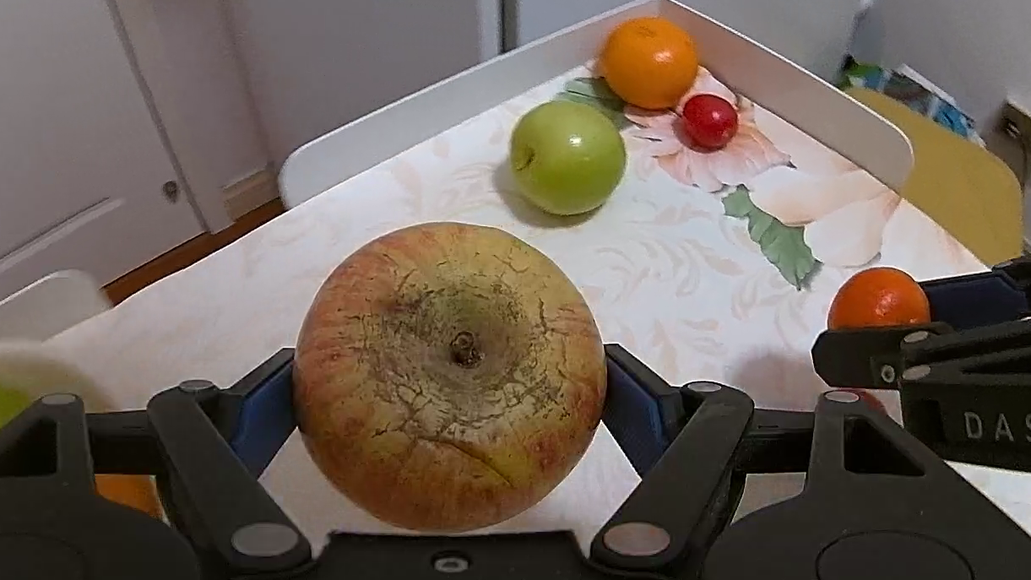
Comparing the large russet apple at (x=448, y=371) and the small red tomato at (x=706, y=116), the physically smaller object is the small red tomato.
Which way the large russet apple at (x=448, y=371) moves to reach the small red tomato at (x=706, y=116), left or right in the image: right.
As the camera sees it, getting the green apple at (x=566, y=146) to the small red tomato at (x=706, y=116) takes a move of 0.088 metres to the right, 0.023 metres up and 0.048 metres forward.
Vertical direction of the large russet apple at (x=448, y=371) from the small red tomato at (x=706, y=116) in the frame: down
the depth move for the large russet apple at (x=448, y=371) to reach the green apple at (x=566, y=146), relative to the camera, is farther
